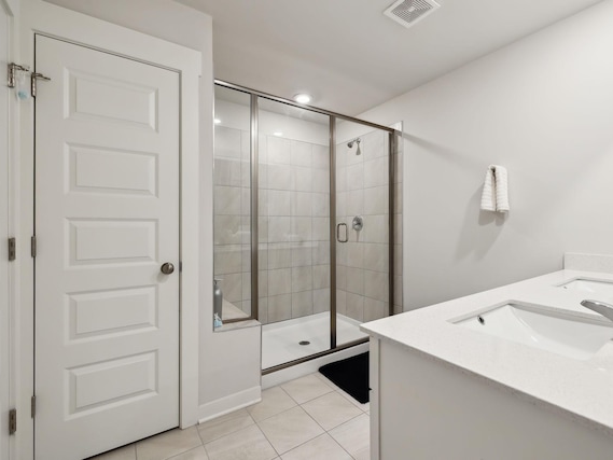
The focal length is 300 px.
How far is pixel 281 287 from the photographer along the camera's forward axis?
3.26 meters

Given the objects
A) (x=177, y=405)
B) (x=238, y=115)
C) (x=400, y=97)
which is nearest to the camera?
(x=177, y=405)

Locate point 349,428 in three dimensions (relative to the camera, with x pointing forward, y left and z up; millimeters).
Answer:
(1715, -250, -1136)

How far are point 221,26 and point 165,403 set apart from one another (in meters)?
2.35

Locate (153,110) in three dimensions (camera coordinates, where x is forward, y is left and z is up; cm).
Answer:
(165, 82, 64)

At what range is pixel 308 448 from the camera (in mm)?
1560

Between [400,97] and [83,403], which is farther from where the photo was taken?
[400,97]

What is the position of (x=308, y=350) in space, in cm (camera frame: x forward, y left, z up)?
(269, -2, -108)

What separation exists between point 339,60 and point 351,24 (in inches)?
17.3

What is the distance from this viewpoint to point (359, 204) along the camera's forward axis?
3.17 m

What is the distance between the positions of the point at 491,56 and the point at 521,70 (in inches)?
11.4

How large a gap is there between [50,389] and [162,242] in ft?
2.67

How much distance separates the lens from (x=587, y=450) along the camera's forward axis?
49cm

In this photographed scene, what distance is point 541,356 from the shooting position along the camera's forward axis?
0.71 meters

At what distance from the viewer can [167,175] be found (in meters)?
1.67

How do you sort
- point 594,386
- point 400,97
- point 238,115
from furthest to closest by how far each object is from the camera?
point 400,97
point 238,115
point 594,386

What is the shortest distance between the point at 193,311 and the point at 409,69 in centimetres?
253

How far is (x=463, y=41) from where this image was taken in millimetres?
2150

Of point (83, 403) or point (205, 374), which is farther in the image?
point (205, 374)

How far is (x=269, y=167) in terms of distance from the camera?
3.09 metres

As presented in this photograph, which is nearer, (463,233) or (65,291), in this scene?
(65,291)

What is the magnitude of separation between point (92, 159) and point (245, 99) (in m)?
1.16

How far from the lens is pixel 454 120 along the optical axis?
2548 millimetres
